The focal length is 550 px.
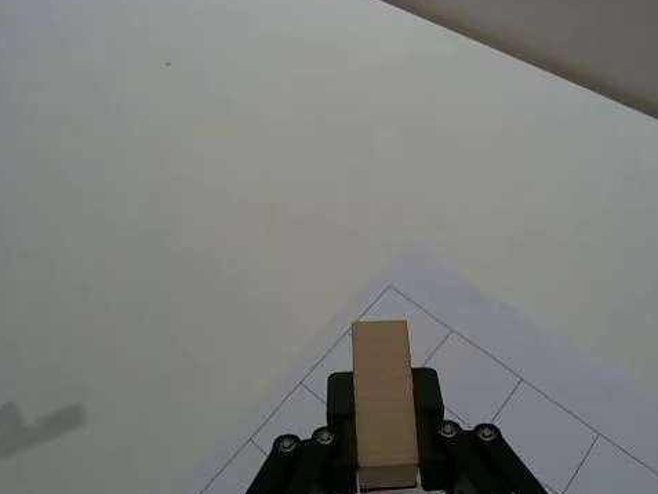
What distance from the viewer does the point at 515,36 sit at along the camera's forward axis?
13.32 inches

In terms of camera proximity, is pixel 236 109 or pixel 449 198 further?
pixel 236 109

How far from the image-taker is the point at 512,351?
0.25m

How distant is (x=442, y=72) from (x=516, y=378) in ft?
0.65

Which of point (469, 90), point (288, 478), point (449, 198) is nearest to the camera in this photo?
point (288, 478)

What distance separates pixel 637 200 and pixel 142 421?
269mm

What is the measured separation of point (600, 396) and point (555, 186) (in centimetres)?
11.4

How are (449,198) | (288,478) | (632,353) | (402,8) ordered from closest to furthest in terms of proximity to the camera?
1. (288,478)
2. (632,353)
3. (449,198)
4. (402,8)

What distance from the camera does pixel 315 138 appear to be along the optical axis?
327 mm

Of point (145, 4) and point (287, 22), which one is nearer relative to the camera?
point (287, 22)

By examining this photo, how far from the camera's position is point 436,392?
0.16m

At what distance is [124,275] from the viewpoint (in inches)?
11.50

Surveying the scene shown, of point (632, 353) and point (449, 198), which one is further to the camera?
point (449, 198)

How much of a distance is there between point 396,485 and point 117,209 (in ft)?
0.76

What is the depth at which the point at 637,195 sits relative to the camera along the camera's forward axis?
0.911ft

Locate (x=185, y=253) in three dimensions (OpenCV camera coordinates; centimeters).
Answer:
(-7.6, 0.3, 29.5)

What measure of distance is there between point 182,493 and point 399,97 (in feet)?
0.81

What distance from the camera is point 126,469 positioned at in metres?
0.24

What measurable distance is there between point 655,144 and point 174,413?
0.29 m

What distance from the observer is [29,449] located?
0.814ft

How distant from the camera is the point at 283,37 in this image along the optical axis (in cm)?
37.8

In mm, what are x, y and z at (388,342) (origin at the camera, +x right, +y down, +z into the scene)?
(18, 30, 167)

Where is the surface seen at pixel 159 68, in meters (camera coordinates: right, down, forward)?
(-0.114, -0.121, 0.376)
